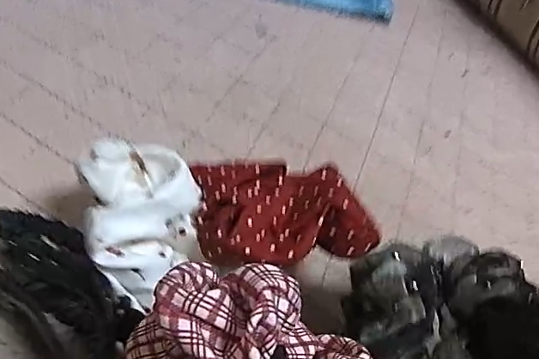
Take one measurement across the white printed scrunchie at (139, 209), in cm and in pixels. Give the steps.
Actual size ≈ 4.4 cm
Edges: (81, 229), (194, 219)
Size in pixels = sqrt((194 - 81)^2 + (229 - 219)^2) = 113 px
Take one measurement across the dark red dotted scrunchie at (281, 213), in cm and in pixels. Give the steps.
Actual size ≈ 7.4 cm
Edges: (199, 214), (370, 214)
Size in pixels = 370 - 199 = 171 px
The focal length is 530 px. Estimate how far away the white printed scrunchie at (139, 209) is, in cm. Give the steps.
Depth = focal length * actual size / size in pixels = 530 * 4.4 / 113 = 20.6 cm
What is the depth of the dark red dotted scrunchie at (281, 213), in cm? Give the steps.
Depth = focal length * actual size / size in pixels = 530 * 7.4 / 171 = 22.9 cm
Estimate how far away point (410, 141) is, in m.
0.370
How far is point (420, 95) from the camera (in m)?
0.413
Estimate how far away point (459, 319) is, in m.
0.204
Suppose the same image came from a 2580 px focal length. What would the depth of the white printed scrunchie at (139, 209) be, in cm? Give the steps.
Depth = focal length * actual size / size in pixels = 2580 * 4.4 / 113 = 100.5 cm
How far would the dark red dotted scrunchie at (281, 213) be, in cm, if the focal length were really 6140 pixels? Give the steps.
Depth = focal length * actual size / size in pixels = 6140 * 7.4 / 171 = 265.7 cm
